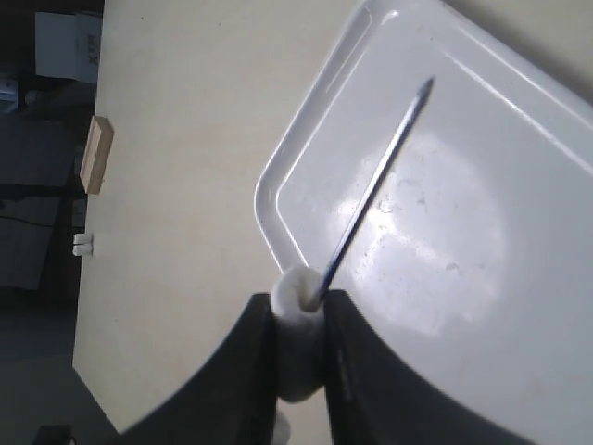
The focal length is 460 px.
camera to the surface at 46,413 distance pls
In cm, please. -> About 143.2 centimetres
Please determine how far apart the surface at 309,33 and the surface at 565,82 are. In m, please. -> About 0.185 metres
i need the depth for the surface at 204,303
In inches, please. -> About 16.9 inches
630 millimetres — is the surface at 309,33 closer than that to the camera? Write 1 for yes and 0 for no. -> 1
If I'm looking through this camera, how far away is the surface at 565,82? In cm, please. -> About 18.7 centimetres
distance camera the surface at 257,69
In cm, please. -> About 37.9 centimetres
